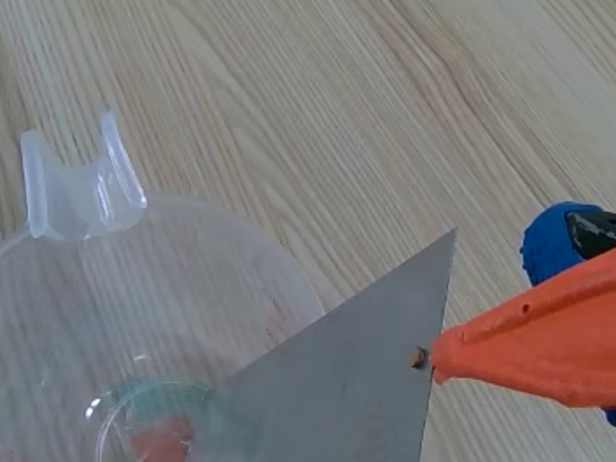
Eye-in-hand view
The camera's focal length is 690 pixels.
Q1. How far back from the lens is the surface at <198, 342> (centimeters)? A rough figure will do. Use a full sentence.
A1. The surface at <198, 342> appears at a camera distance of 25 cm.

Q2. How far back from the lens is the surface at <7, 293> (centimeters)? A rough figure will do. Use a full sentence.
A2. The surface at <7, 293> appears at a camera distance of 17 cm.

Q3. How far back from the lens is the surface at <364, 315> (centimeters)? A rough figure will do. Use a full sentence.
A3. The surface at <364, 315> appears at a camera distance of 13 cm.

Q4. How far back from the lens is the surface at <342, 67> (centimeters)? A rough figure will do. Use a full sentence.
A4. The surface at <342, 67> appears at a camera distance of 31 cm.

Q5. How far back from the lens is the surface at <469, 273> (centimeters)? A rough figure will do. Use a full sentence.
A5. The surface at <469, 273> appears at a camera distance of 27 cm.

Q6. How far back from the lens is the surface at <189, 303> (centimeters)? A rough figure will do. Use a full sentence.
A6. The surface at <189, 303> appears at a camera distance of 26 cm.

